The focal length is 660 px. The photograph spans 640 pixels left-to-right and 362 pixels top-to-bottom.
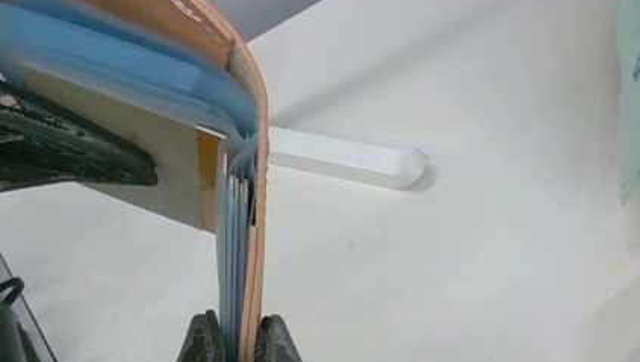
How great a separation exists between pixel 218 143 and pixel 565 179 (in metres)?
0.485

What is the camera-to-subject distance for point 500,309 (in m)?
0.501

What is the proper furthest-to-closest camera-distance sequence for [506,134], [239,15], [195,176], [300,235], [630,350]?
[239,15], [506,134], [300,235], [630,350], [195,176]

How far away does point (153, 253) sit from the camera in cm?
56.8

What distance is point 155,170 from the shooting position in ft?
0.573

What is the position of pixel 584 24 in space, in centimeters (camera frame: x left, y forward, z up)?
(-26.0, 70.0, 15.2)

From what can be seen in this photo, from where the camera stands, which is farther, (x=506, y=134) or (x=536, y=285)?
(x=506, y=134)

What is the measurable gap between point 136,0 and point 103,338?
17.04 inches

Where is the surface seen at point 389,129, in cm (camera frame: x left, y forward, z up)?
(-6.3, 63.5, 4.7)

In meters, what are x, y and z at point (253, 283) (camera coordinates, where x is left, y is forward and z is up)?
(0.013, 0.129, -0.021)

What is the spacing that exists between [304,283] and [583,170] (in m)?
0.255

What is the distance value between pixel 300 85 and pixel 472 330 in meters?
0.316

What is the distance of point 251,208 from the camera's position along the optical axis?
13.4cm

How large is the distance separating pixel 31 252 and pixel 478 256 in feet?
1.307

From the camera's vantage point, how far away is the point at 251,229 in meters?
0.132

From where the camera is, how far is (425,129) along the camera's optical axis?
62.9 centimetres

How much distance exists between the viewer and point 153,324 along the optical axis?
52.0 cm

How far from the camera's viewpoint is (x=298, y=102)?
2.206 feet

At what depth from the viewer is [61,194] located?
62.5 cm

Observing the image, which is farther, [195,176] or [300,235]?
[300,235]

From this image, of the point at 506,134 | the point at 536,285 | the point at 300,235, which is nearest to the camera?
the point at 536,285

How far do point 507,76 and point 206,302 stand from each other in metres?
0.362

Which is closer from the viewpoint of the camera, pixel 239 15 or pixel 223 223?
pixel 223 223
